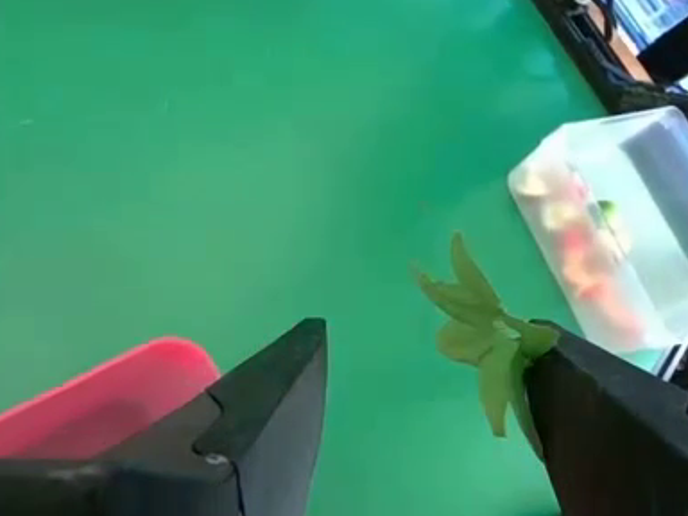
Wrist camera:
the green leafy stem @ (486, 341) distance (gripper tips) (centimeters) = 1.5
